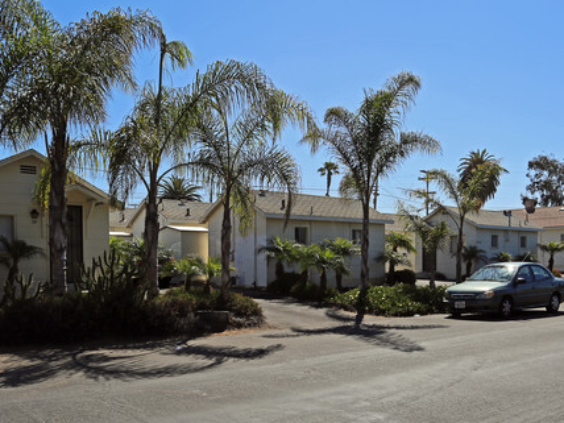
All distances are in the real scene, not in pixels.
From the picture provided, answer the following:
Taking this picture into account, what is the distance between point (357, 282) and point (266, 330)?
13033 millimetres

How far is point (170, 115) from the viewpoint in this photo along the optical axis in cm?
1266

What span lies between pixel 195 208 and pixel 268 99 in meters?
23.2

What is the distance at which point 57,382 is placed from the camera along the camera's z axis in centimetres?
720

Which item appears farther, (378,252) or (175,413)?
(378,252)

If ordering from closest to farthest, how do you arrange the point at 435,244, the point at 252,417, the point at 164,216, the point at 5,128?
the point at 252,417, the point at 5,128, the point at 435,244, the point at 164,216

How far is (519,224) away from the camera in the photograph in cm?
3518

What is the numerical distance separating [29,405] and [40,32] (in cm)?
728

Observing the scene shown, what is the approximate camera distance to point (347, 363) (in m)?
8.55

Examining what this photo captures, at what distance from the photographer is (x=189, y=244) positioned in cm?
2851

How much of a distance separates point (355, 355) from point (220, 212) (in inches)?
640

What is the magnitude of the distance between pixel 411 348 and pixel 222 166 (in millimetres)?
5860

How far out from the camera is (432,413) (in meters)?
5.74

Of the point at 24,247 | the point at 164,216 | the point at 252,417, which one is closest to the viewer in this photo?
the point at 252,417

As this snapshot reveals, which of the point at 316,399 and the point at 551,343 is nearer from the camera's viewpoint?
the point at 316,399

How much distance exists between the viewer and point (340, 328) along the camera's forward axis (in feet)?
43.1

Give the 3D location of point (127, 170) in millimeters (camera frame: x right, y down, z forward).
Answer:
(-3056, -804, 11637)

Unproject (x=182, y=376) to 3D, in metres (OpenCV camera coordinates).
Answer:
(-1.30, 2.16, 7.66)

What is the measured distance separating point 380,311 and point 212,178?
20.2 ft

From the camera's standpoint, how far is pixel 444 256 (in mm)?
33682

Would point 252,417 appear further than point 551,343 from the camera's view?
No

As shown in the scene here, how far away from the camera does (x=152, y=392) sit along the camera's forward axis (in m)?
6.72

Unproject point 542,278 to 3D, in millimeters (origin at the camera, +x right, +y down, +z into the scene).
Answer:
(7516, 1943, 16889)
